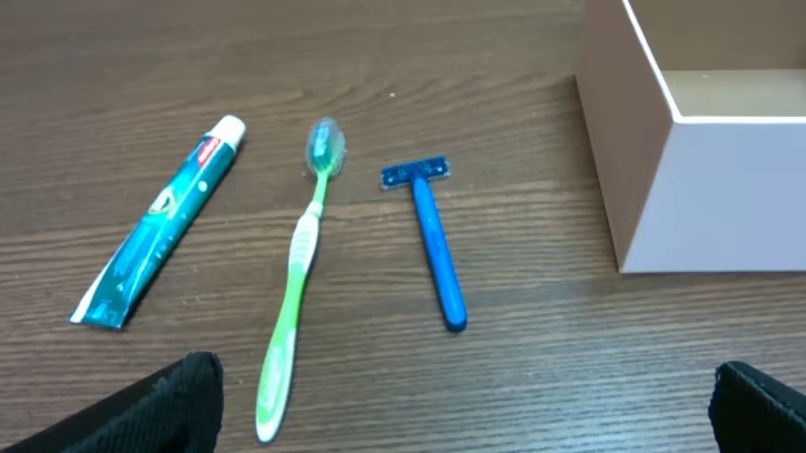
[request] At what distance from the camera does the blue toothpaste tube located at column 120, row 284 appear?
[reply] 0.250 m.
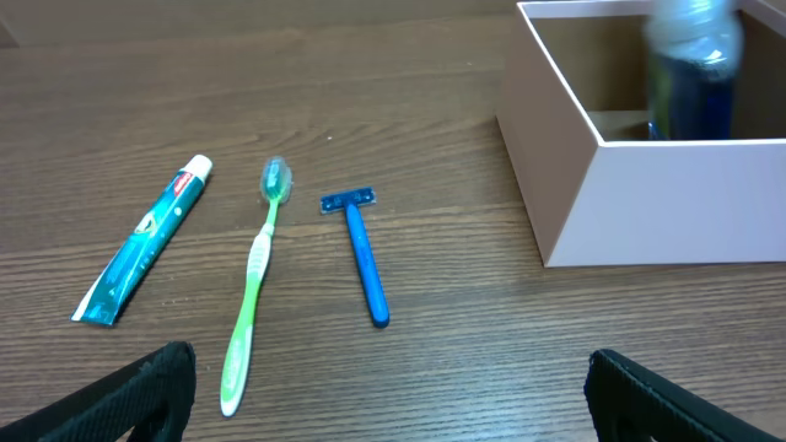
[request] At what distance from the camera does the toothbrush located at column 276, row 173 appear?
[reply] 0.306 m.
